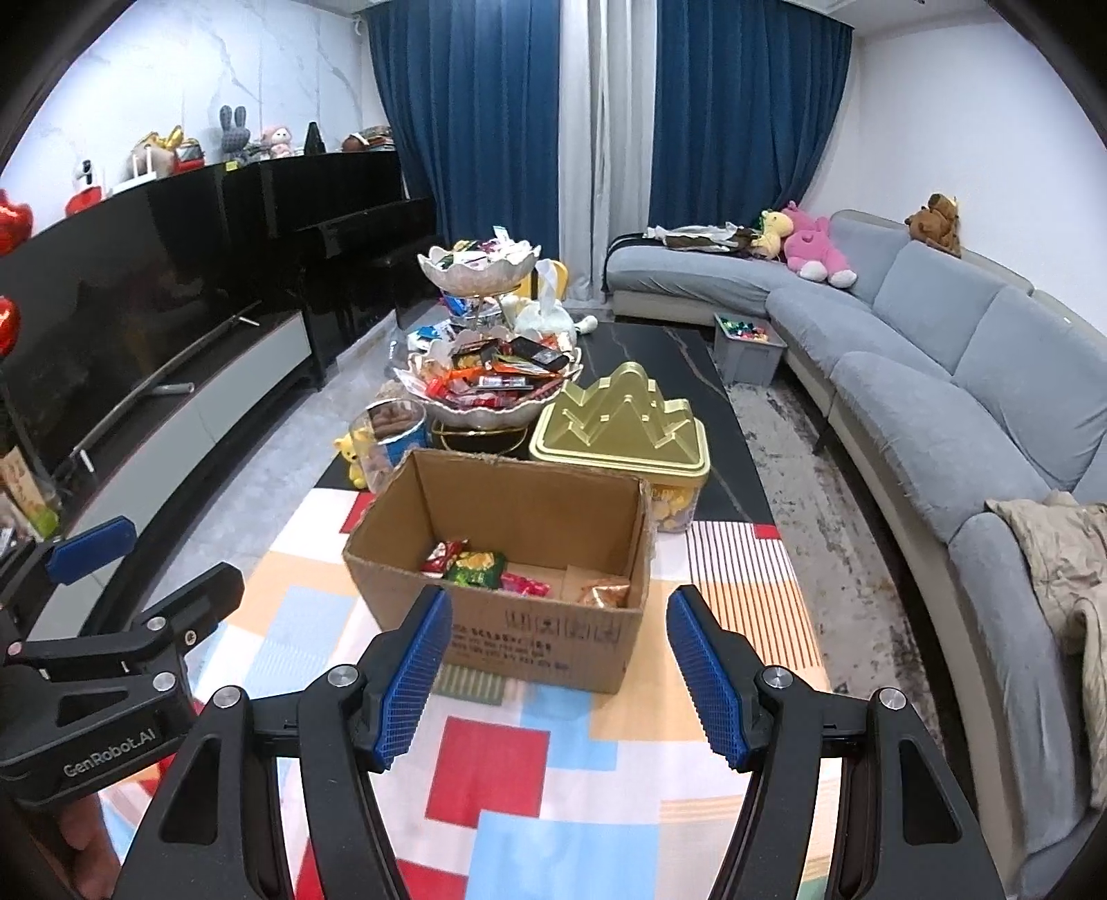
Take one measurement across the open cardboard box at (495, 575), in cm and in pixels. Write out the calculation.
Actual size ≈ 19.7 cm
Opposite edges: (480, 670), (514, 460)
Size in pixels = √((514 − 480)² + (670 − 460)²) = 213 px
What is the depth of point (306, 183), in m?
1.368
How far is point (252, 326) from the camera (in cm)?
134.4
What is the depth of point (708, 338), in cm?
185.3
